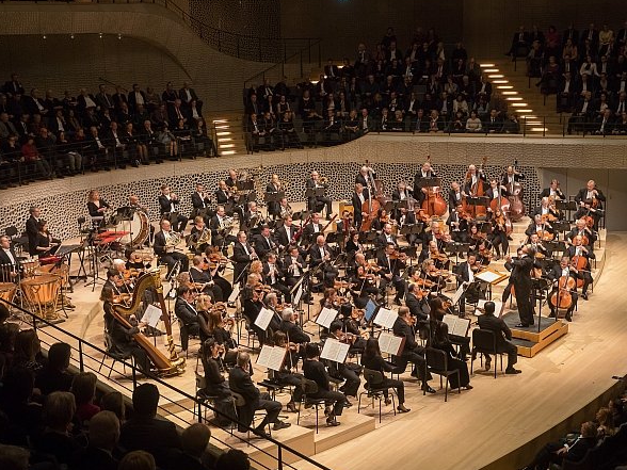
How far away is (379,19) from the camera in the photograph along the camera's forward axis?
2998cm

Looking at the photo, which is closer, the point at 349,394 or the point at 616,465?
the point at 616,465

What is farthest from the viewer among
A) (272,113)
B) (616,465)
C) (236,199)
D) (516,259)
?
(272,113)

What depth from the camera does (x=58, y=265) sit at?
15.5 metres

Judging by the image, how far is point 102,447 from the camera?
5.77 m

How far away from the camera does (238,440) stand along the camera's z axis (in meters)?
11.5

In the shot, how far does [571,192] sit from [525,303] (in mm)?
8984

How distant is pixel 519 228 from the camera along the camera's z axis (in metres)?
21.8

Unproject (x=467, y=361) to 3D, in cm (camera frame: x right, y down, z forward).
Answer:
(243, 200, 1486)

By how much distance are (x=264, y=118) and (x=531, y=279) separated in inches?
440

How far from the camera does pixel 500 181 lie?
70.5 ft

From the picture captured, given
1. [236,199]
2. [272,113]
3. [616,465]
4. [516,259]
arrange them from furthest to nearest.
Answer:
[272,113] → [236,199] → [516,259] → [616,465]

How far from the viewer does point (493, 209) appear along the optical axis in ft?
69.6

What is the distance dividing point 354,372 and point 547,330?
4130mm

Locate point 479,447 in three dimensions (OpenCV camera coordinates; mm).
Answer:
(2076, 2657, 11795)

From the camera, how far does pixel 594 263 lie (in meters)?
19.3

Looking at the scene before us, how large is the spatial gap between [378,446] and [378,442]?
10cm

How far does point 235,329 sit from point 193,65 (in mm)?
12694

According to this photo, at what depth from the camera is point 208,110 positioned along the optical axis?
27264mm

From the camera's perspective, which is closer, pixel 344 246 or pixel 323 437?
pixel 323 437

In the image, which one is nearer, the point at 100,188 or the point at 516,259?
the point at 516,259

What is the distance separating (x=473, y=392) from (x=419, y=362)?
93 cm

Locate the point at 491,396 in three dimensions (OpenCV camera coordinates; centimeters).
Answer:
(253, 231, 1343)
